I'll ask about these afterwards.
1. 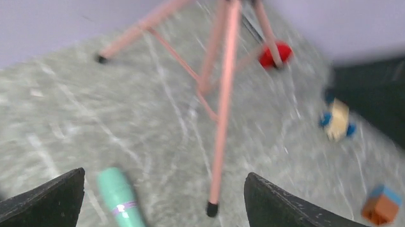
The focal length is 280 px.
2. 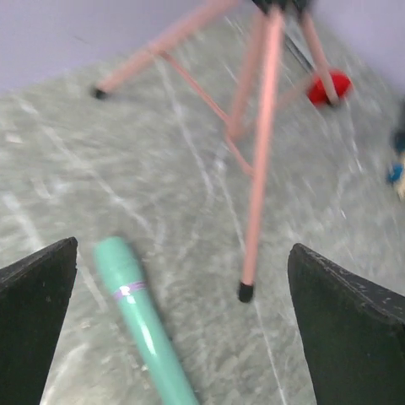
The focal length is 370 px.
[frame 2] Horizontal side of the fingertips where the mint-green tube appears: left
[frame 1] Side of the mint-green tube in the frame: left.
